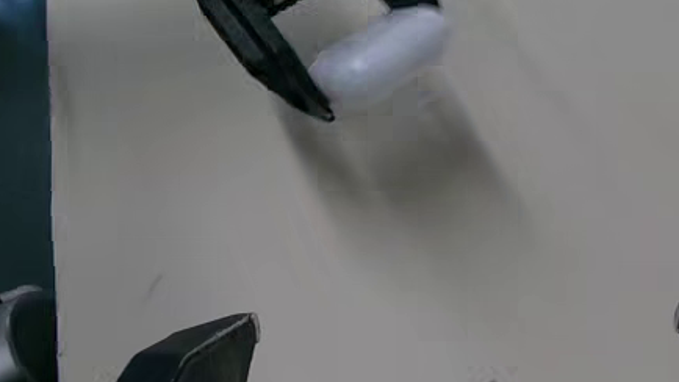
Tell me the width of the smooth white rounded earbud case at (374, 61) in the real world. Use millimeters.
25 mm
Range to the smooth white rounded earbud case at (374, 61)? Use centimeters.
22.5 cm
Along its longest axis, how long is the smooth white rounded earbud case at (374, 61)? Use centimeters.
5.6 cm
